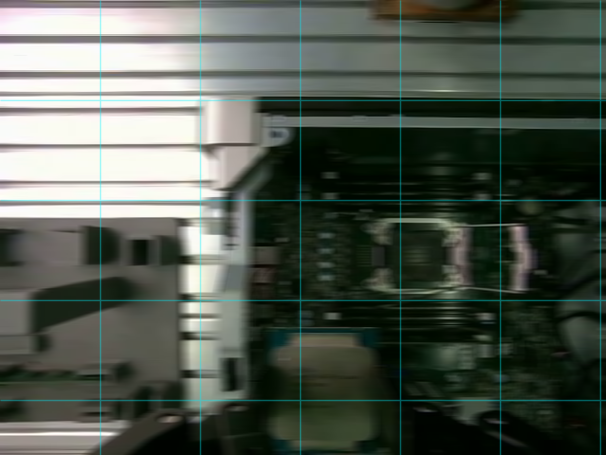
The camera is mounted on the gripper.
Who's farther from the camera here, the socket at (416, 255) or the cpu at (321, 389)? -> The socket.
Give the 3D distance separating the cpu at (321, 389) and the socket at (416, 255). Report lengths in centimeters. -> About 24.9 cm.
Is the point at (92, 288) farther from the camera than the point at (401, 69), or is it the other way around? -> The point at (401, 69).
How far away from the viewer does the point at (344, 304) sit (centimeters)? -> About 37.0 cm.
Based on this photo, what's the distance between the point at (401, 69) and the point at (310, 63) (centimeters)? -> About 9.8 cm.
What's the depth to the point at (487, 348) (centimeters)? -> About 37.2 cm.
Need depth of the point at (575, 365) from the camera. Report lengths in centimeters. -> About 36.0 cm.
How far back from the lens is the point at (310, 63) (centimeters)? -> About 40.3 cm.
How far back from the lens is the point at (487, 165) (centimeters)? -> About 37.8 cm.
